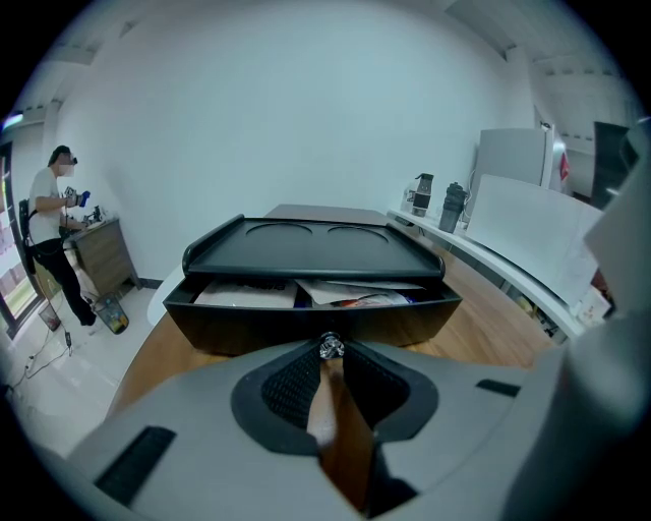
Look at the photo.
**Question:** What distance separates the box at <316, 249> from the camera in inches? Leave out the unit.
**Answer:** 5.3

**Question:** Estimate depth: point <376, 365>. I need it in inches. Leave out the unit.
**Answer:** 2.8

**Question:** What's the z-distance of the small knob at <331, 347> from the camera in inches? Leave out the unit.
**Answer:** 4.0

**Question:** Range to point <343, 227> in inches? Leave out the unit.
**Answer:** 7.2

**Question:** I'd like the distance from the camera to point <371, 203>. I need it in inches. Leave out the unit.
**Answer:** 34.5

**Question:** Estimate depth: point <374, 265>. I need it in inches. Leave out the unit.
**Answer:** 4.9

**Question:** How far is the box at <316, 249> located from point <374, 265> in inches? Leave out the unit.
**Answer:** 2.0

